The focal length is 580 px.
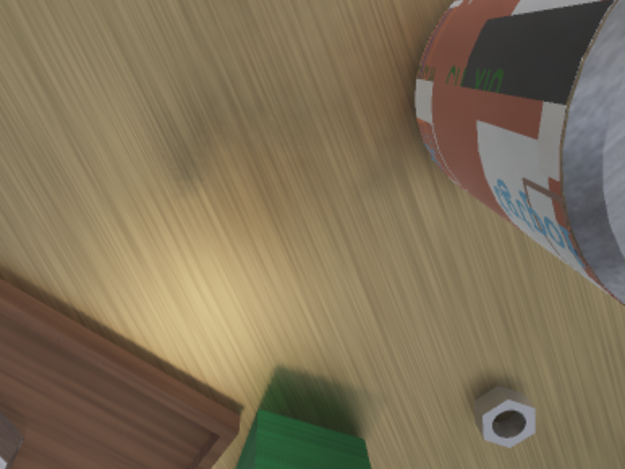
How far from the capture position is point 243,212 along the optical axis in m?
0.20

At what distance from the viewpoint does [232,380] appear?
0.729 ft

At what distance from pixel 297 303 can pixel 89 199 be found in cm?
8.3

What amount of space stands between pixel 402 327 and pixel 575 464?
0.322 feet

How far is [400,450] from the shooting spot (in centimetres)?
23.6

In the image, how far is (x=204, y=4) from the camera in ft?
0.60

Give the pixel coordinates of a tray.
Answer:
(8,356)

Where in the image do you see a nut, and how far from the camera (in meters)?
(510, 426), 0.230 meters

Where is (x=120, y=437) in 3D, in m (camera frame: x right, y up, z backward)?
(-0.078, -0.083, -0.223)

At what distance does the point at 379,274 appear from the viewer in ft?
0.70

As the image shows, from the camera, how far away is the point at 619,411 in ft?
0.77

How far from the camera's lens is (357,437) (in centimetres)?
23.2

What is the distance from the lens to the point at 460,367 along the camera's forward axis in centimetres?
22.6

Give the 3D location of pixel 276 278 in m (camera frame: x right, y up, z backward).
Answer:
(-0.014, -0.017, -0.211)
